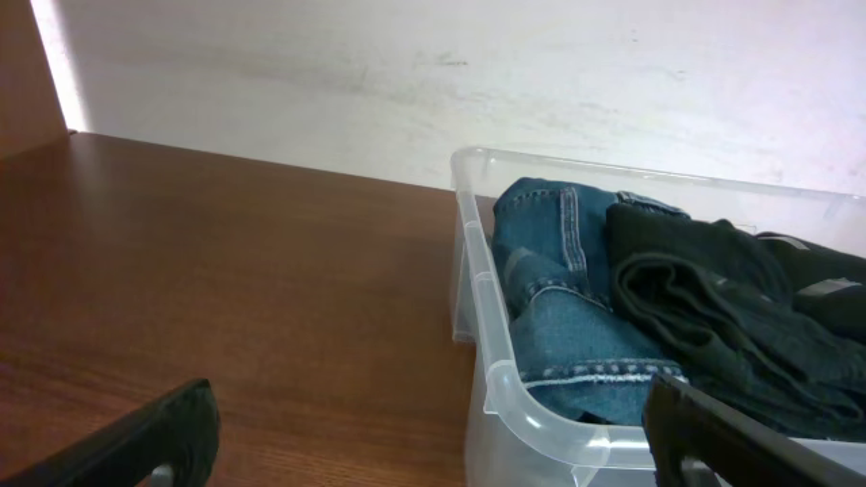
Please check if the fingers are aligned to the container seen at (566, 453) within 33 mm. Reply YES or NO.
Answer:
NO
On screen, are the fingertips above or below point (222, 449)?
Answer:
above
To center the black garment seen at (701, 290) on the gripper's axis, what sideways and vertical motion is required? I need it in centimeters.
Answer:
15.0 right, then 5.8 down
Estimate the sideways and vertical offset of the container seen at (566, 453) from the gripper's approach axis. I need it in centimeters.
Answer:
4.5 right, then 5.7 down
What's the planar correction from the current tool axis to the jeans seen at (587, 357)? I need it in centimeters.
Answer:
7.3 right, then 6.7 down
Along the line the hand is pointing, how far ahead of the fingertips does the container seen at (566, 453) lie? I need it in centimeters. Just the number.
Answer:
3.2
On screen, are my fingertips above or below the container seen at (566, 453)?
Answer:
above
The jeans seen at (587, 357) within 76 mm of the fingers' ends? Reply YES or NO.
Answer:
NO
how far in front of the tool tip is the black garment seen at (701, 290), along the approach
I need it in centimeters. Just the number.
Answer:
13.8
